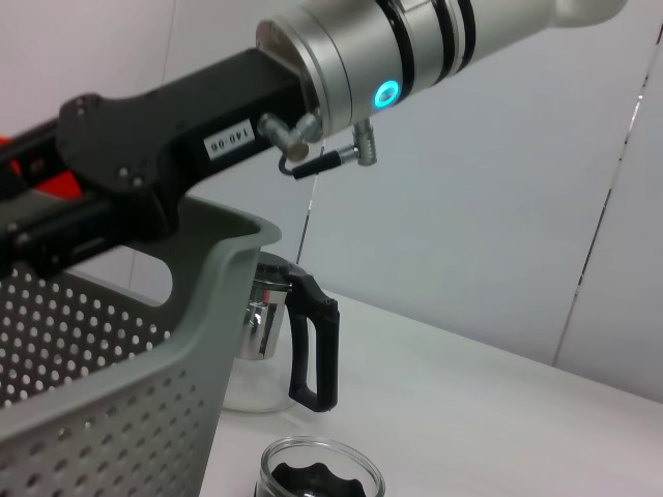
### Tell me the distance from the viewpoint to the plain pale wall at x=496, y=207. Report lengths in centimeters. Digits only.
83.1

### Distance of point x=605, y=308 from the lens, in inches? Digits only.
31.7

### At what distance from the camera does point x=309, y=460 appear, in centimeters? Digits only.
45.4

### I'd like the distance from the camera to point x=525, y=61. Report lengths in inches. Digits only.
31.1

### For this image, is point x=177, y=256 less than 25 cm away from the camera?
no

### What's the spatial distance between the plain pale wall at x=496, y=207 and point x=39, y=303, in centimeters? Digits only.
61.3

